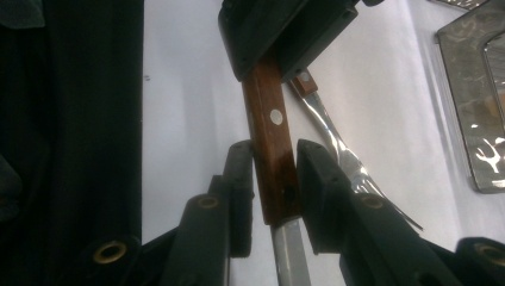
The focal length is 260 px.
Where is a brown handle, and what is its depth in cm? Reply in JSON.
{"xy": [267, 118], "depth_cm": 8.0}
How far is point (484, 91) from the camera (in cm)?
20.1
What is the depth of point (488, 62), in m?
0.199
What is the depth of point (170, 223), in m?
0.119
